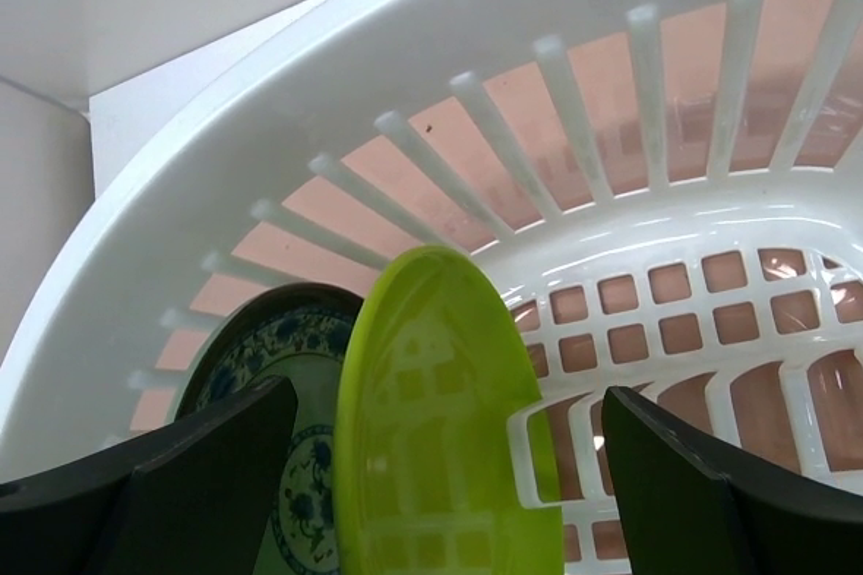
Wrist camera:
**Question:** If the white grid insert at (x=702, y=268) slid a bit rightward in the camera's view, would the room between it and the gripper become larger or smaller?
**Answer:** larger

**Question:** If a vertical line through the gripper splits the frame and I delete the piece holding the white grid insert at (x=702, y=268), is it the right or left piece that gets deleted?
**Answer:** right

